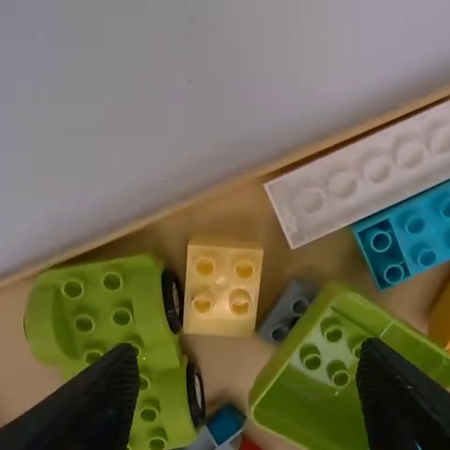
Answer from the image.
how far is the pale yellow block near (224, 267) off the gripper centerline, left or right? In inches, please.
Left by 0.4 inches.
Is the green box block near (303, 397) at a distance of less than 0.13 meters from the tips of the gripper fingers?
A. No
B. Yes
B
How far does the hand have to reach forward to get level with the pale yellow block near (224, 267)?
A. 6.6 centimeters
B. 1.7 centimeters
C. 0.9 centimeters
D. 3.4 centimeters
A
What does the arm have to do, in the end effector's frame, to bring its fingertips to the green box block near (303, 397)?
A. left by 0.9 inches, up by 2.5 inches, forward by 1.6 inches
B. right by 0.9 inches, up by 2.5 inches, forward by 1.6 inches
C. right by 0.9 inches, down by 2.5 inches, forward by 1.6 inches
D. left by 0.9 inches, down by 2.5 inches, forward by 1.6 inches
C
